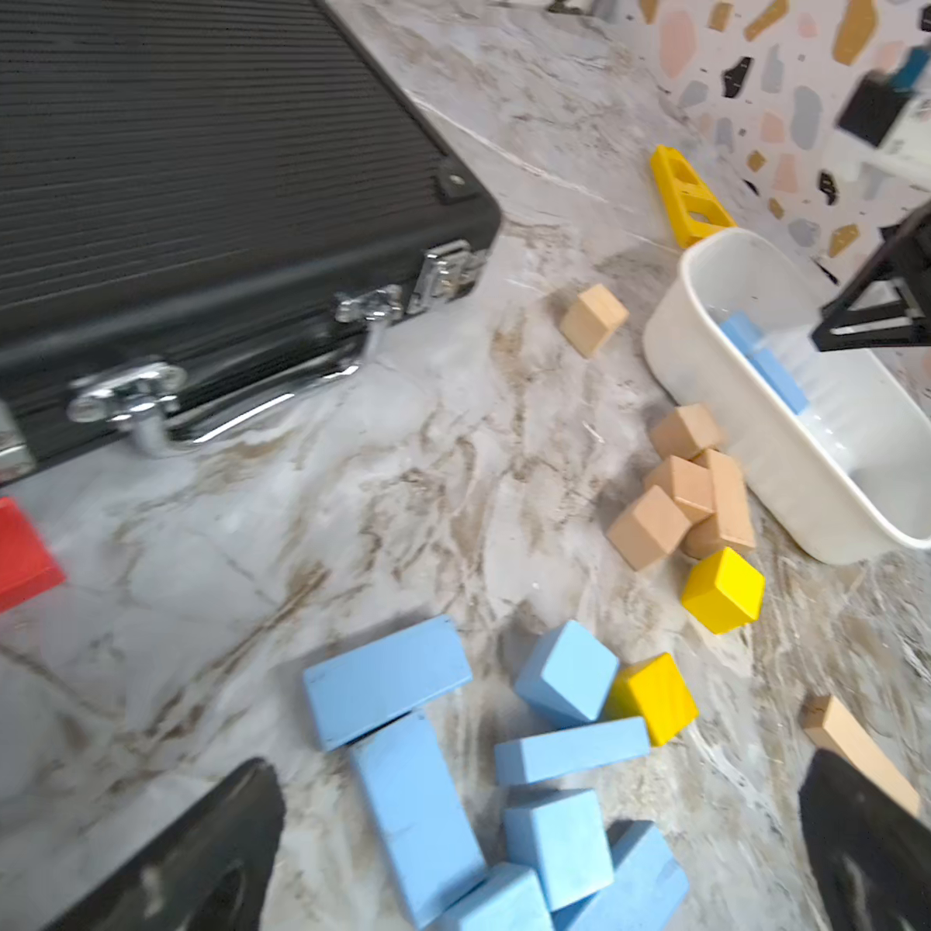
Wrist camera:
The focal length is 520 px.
How far forward must the end effector still travel before its fingertips draw level with the ribbed black case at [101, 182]?
[A] 0.078 meters
[B] 0.148 meters
[C] 0.041 meters

B

Does reaching the ribbed black case mean moving the hand left or right?
[A] left
[B] right

A

The ribbed black case: how far above or below the gripper axis, as the wrist camera sees it?
[A] 0.094 meters up
[B] 0.094 meters down

A

